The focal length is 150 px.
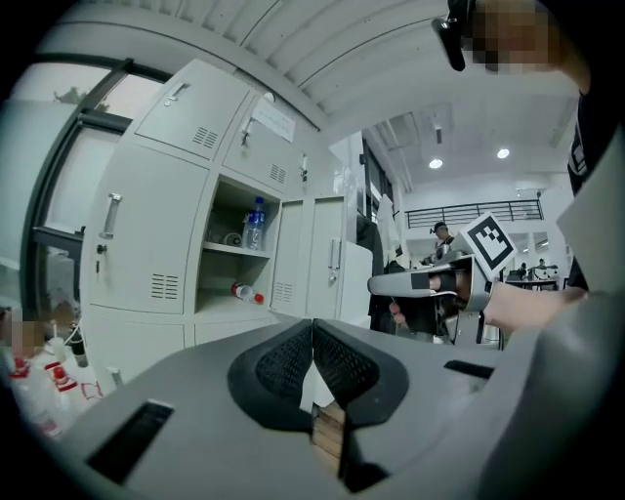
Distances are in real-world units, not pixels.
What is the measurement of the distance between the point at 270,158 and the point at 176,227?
1.387 feet

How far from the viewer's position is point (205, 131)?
33.6 centimetres

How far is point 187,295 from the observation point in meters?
0.323

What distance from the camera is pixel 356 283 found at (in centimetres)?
91.8

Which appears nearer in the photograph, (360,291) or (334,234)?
(334,234)

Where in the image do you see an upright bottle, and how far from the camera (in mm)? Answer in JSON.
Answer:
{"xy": [255, 222], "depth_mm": 576}

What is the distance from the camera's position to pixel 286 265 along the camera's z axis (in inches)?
20.99

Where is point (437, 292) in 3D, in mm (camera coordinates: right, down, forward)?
(141, 49, 132)

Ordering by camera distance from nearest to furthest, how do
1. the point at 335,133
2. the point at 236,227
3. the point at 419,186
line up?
the point at 236,227 → the point at 335,133 → the point at 419,186

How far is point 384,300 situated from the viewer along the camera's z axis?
4.605 ft

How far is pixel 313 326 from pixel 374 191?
13.978 feet

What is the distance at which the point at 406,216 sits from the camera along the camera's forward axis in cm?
592.0

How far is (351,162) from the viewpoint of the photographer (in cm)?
206.1

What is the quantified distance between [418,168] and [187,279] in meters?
7.220

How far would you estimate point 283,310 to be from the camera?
512 mm

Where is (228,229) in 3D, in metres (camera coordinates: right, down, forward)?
(-0.424, -0.101, 0.689)

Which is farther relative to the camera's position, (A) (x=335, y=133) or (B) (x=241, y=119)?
(A) (x=335, y=133)

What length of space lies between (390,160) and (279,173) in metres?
5.401
